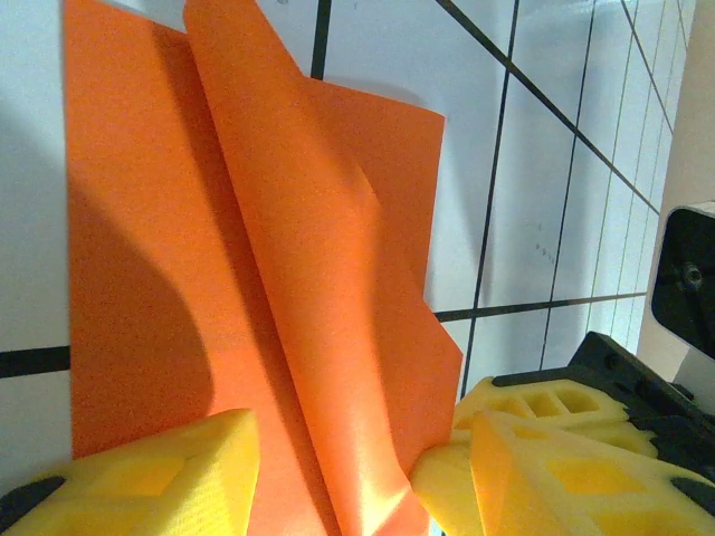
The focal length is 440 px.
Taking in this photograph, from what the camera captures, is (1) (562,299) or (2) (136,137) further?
(1) (562,299)

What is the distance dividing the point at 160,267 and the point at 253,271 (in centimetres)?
2.1

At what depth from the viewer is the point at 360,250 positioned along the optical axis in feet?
0.325

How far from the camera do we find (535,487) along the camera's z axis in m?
0.063

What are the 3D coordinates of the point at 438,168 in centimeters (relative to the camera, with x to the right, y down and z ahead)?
(2.7, -3.4, 14.5)

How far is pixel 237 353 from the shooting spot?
0.095m

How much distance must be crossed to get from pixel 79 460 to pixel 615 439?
0.424ft

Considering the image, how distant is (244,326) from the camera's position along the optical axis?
0.313 feet

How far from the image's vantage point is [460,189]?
0.159m

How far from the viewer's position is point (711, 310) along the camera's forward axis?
0.427 feet

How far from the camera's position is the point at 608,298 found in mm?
380

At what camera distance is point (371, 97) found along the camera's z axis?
115 millimetres

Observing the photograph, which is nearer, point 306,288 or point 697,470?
point 306,288

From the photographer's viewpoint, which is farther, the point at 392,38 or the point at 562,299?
the point at 562,299

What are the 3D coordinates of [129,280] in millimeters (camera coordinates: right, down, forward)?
(-39, 2, 76)

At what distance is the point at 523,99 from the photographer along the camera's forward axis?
189 mm

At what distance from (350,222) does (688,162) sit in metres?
0.655

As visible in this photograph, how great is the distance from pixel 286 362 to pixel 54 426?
4.8cm

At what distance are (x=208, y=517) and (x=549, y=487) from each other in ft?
0.164

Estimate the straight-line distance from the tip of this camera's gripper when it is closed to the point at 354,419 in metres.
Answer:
0.015

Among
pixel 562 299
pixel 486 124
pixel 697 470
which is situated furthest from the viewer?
pixel 562 299

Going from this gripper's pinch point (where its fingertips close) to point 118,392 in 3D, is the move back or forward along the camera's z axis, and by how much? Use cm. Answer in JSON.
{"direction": "back", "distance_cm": 1.7}

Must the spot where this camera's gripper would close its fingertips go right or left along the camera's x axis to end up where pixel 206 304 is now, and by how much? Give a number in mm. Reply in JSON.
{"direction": "left", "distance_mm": 31}

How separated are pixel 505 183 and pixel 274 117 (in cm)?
13.4

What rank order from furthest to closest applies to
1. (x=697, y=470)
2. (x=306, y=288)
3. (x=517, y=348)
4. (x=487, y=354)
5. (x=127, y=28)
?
1. (x=517, y=348)
2. (x=487, y=354)
3. (x=697, y=470)
4. (x=306, y=288)
5. (x=127, y=28)

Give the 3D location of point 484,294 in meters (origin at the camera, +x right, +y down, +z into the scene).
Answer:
(0.054, 0.010, 0.186)

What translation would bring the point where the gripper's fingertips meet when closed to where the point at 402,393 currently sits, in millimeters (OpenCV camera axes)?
(11, -1, 24)
